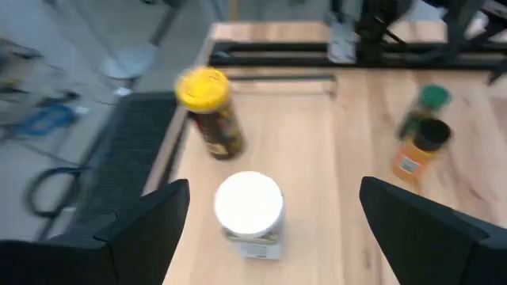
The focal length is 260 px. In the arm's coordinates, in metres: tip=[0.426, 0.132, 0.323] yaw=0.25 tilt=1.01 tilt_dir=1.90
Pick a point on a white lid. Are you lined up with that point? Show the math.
White lid: pixel (249, 198)
Going straight down, the gripper lands at: (290, 273)
Offset right in the image ≈ -0.023 m
Offset up in the image ≈ 0.028 m
Image right, in the arm's axes = (cos(yaw), sin(yaw)) = (cos(0.25), sin(0.25)) = (0.969, 0.247)
Image up, in the arm's axes = (-sin(yaw), cos(yaw)) = (-0.247, 0.969)
Move = offset right × image right + offset up × image up = -0.023 × (0.969, 0.247) + 0.028 × (-0.247, 0.969) = (-0.029, 0.021) m
New position = tip + move = (0.426, 0.132) + (-0.029, 0.021) = (0.397, 0.153) m
Length of the move = √((-0.029)² + 0.021²) = 0.036 m
Lined up (within 0.02 m)? 0.036 ≥ 0.02, so no
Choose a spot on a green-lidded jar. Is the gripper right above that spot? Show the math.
Green-lidded jar: pixel (433, 98)
Going straight down, the gripper lands at: (290, 273)
Offset right in the image ≈ 0.234 m
Offset up in the image ≈ 0.238 m
Image right, in the arm's axes = (cos(yaw), sin(yaw)) = (cos(0.25), sin(0.25)) = (0.969, 0.247)
Image up, in the arm's axes = (-sin(yaw), cos(yaw)) = (-0.247, 0.969)
Move = offset right × image right + offset up × image up = 0.234 × (0.969, 0.247) + 0.238 × (-0.247, 0.969) = (0.168, 0.288) m
New position = tip + move = (0.426, 0.132) + (0.168, 0.288) = (0.594, 0.420) m
Length of the move = √(0.168² + 0.288²) = 0.333 m
Lined up (within 0.02 m)? 0.333 ≥ 0.02, so no
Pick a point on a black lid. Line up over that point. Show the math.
Black lid: pixel (432, 138)
Going straight down, the gripper lands at: (290, 273)
Offset right in the image ≈ 0.203 m
Offset up in the image ≈ 0.165 m
Image right, in the arm's axes = (cos(yaw), sin(yaw)) = (cos(0.25), sin(0.25)) = (0.969, 0.247)
Image up, in the arm's axes = (-sin(yaw), cos(yaw)) = (-0.247, 0.969)
Move = offset right × image right + offset up × image up = 0.203 × (0.969, 0.247) + 0.165 × (-0.247, 0.969) = (0.156, 0.210) m
New position = tip + move = (0.426, 0.132) + (0.156, 0.210) = (0.582, 0.342) m
Length of the move = √(0.156² + 0.210²) = 0.262 m
Already lined up (within 0.02 m)? 0.262 ≥ 0.02, so no
